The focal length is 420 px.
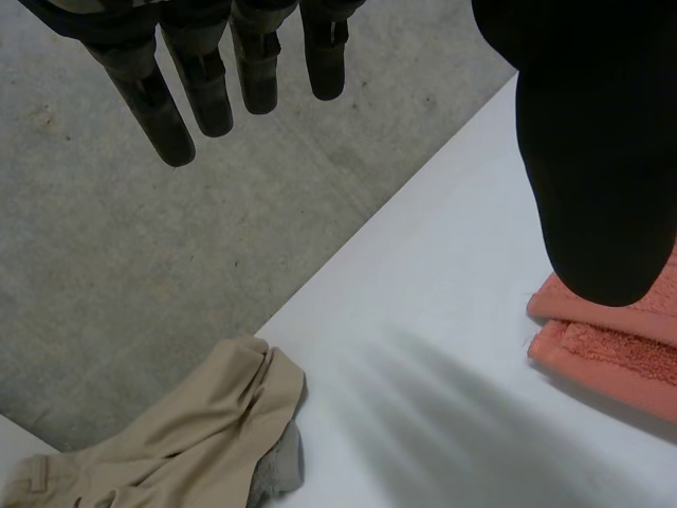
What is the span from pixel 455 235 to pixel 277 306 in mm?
332

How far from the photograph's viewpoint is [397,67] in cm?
68.0

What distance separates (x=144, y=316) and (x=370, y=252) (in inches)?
13.45

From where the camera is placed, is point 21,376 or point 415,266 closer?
point 415,266

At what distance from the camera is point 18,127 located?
523 mm

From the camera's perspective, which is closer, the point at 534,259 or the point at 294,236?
the point at 534,259

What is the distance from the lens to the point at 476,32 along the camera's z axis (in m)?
0.720

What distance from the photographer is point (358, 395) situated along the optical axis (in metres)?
0.347

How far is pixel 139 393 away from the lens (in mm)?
614

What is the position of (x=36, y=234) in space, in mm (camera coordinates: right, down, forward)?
(-401, -31, 544)

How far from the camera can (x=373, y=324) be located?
0.417 meters

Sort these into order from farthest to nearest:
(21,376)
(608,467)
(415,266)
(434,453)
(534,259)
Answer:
(21,376) → (415,266) → (534,259) → (434,453) → (608,467)

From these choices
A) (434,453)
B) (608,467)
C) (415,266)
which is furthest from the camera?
(415,266)

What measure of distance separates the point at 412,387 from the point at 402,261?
195 millimetres

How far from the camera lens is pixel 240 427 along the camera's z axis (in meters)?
0.365

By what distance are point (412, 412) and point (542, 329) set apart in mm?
105

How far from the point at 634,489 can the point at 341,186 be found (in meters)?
0.557

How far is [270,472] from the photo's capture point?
0.308 m

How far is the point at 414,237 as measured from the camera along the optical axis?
0.512 m

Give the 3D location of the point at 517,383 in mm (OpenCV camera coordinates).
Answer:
(108, 77, 251)

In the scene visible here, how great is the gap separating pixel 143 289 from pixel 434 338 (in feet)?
1.459

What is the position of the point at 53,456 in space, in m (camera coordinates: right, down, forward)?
(-0.349, 0.243, 0.502)

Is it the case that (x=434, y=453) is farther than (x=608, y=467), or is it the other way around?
(x=434, y=453)
